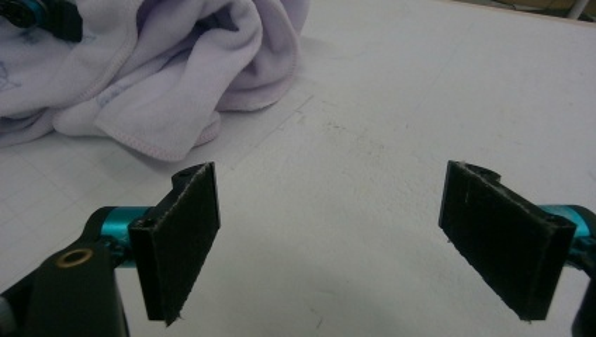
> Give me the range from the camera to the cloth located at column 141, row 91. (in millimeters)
Roughly 191 mm from the viewpoint.
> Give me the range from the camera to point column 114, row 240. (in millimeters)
Roughly 73 mm from the viewpoint.
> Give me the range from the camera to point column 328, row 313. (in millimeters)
Roughly 131 mm from the viewpoint.
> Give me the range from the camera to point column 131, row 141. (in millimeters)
Roughly 183 mm from the viewpoint.
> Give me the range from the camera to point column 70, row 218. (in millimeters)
Roughly 170 mm from the viewpoint.
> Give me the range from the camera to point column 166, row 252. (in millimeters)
Roughly 68 mm from the viewpoint.
